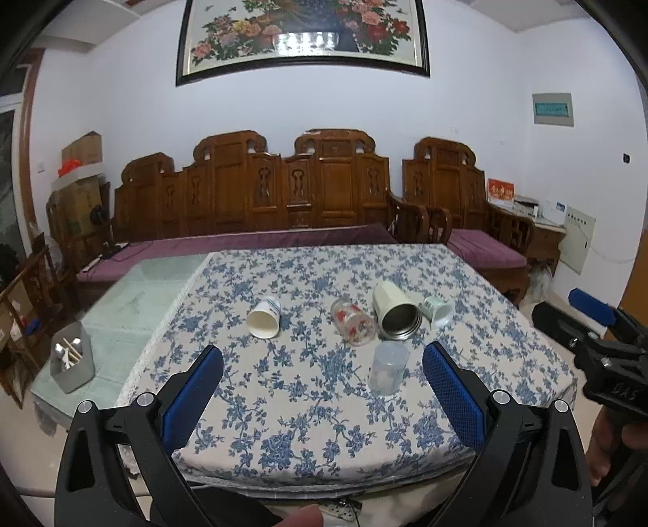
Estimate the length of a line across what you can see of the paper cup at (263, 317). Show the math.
Real size: about 7.0 cm
Edge pixels: (247, 317), (280, 317)
Size in the image = 280 - 247 = 33 px
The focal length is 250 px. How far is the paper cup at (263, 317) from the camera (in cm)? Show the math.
Depth = focal length * real size / size in the image = 250 * 7.0 / 33 = 53.0 cm
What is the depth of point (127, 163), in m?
1.37
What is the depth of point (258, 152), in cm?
145.1
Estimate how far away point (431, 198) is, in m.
1.58
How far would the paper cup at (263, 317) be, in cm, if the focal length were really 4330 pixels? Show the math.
Depth = focal length * real size / size in the image = 4330 * 7.0 / 33 = 918.5 cm
